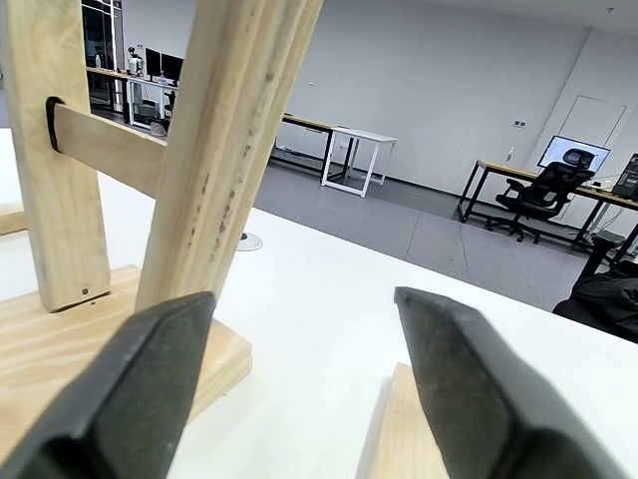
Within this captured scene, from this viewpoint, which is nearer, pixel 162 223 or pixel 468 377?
pixel 468 377

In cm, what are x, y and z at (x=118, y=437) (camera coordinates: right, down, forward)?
(-3.5, 3.1, 5.4)

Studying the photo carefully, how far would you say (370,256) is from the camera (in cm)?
42.9

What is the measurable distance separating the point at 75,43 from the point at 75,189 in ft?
0.254

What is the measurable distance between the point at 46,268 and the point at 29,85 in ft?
0.335

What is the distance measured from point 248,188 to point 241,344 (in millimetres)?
116

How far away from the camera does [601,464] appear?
4.4 centimetres

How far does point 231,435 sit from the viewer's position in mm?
181

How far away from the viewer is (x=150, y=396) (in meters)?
0.063

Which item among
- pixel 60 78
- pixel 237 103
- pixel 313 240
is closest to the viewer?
pixel 237 103

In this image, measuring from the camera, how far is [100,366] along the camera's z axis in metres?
0.058

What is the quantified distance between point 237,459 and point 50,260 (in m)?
0.163

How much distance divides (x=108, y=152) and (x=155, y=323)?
121 mm

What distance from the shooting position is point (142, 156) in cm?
13.6

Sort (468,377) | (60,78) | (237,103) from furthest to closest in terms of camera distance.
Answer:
(60,78), (237,103), (468,377)

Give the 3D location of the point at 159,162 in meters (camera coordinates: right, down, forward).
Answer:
(-0.067, -0.044, 0.131)

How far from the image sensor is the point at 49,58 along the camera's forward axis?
0.151 m

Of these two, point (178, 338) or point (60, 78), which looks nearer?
point (178, 338)

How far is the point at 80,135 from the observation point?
15.3 centimetres

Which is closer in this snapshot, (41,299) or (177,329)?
(177,329)

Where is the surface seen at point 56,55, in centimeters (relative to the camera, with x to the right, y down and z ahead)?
(-13.4, -10.7, 15.3)

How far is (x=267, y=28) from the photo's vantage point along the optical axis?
0.092 m
